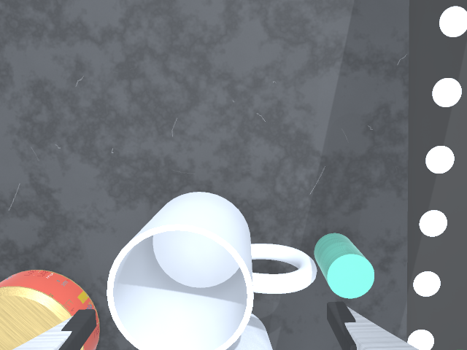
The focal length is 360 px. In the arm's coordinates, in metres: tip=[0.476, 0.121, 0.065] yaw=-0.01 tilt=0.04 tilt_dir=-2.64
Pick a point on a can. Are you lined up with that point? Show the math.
Can: at (39, 306)
Where the gripper would land: (226, 227)
Gap right in the picture ≈ -0.118 m
Gap up in the picture ≈ -0.039 m
Picture right, in the arm's axes = (cos(yaw), sin(yaw)) = (cos(-0.01), sin(-0.01)) = (1.000, -0.010)
Picture up, in the arm's axes = (-sin(yaw), cos(yaw)) = (0.010, 1.000)
Move = gap right × picture right + gap up × picture up = -0.118 × (1.000, -0.010) + (-0.039) × (0.010, 1.000) = (-0.118, -0.038) m
New position = tip + move = (0.476, 0.121) + (-0.118, -0.038) = (0.358, 0.083) m
Length of the move = √((-0.118)² + (-0.038)²) = 0.124 m
Lined up (within 0.02 m)? 0.124 ≥ 0.02, so no
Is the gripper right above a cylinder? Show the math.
Cylinder: at (344, 266)
Where the gripper would land: (226, 227)
Gap right in the picture ≈ 0.070 m
Gap up in the picture ≈ -0.013 m
Picture right, in the arm's axes = (cos(yaw), sin(yaw)) = (cos(-0.01), sin(-0.01)) = (1.000, -0.010)
Picture up, in the arm's axes = (-sin(yaw), cos(yaw)) = (0.010, 1.000)
Move = gap right × picture right + gap up × picture up = 0.070 × (1.000, -0.010) + (-0.013) × (0.010, 1.000) = (0.070, -0.014) m
New position = tip + move = (0.476, 0.121) + (0.070, -0.014) = (0.546, 0.107) m
Length of the move = √(0.070² + (-0.014)²) = 0.071 m
Lined up (within 0.02 m)? 0.071 ≥ 0.02, so no
